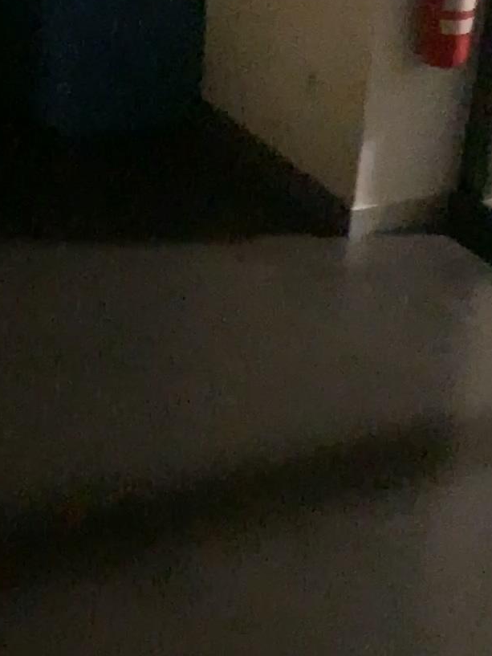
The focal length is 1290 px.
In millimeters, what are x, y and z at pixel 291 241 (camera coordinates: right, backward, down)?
(118, -3400, -226)

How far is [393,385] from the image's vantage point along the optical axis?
2785mm

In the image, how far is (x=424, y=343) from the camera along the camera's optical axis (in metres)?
2.96

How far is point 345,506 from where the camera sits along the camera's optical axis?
2389mm

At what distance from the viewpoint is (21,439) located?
251cm

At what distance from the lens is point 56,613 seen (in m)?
2.07

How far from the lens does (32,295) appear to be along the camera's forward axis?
3061 mm

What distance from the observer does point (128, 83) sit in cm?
399

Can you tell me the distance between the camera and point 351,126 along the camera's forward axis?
3.34 metres

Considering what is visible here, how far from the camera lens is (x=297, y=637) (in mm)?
2056
